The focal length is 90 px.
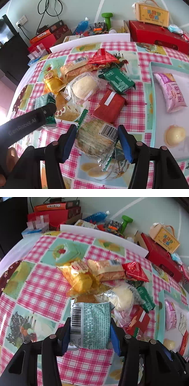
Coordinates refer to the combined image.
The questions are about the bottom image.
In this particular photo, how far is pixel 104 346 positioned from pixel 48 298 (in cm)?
14.5

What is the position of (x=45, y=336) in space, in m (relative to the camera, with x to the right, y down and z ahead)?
(-0.093, 0.086, 0.136)

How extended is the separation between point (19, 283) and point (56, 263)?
11.5cm

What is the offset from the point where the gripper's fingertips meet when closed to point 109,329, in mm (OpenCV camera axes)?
(26, 2, -30)

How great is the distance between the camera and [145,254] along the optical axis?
32.3 cm

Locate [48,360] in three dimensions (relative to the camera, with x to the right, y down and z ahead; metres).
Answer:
(-0.032, 0.048, 0.042)

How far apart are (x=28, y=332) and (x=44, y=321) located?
0.046 meters

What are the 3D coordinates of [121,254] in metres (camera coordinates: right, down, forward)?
(0.093, -0.126, 0.275)

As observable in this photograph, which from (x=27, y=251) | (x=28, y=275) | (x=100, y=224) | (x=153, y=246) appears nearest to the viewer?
(x=28, y=275)

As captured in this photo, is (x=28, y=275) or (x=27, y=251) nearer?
(x=28, y=275)

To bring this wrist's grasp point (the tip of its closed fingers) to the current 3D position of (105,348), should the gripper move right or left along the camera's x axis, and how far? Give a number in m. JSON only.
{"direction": "right", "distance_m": 0.022}

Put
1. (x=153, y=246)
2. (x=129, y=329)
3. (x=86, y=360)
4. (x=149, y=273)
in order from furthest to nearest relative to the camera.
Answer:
(x=153, y=246)
(x=149, y=273)
(x=129, y=329)
(x=86, y=360)

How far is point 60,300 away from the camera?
0.176 meters

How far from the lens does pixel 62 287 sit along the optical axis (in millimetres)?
191

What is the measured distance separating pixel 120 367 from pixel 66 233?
42.8 centimetres

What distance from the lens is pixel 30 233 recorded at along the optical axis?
0.963 ft

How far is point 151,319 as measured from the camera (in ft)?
0.672

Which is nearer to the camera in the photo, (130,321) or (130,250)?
(130,321)

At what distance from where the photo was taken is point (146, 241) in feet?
1.288

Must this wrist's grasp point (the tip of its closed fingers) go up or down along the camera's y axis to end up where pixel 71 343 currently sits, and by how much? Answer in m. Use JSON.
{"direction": "down", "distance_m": 0.018}

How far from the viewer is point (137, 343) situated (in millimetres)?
64

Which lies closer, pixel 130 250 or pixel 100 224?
pixel 130 250

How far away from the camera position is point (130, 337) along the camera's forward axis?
2.86 inches

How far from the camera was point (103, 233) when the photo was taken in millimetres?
296

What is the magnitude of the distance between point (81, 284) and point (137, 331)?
0.132 metres

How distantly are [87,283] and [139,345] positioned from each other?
13.0cm

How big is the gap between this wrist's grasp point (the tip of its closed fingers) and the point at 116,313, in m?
0.059
